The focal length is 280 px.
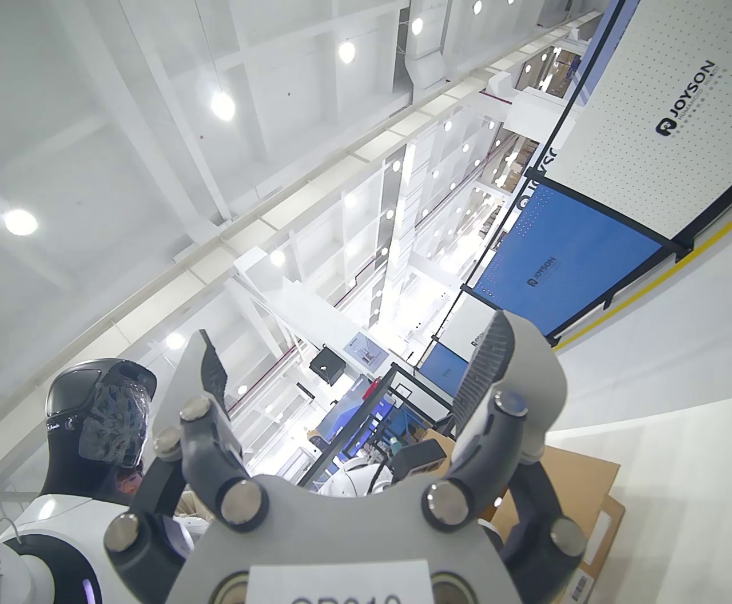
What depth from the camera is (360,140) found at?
196.41 inches

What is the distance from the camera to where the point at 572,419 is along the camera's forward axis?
1.768m

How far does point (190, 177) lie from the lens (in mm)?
3652

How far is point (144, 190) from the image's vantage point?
336.3cm

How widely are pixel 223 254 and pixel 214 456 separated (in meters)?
4.501

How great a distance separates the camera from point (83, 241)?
10.460 feet

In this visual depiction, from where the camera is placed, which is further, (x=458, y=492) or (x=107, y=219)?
(x=107, y=219)

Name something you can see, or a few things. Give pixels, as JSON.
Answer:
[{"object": "box", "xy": [579, 475]}]

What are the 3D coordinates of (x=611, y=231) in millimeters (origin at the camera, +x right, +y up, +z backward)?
(1883, 552, -1937)

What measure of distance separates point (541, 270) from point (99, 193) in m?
4.871

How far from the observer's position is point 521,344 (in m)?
0.080

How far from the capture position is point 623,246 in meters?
1.950

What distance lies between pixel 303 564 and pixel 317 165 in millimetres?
5354

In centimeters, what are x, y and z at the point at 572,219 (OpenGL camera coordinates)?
(167.9, 66.7, -207.3)

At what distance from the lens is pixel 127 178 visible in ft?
10.378

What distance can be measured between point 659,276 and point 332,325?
3.886m

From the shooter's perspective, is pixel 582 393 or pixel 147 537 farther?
pixel 582 393

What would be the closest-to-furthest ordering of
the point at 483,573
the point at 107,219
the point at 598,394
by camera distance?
the point at 483,573
the point at 598,394
the point at 107,219
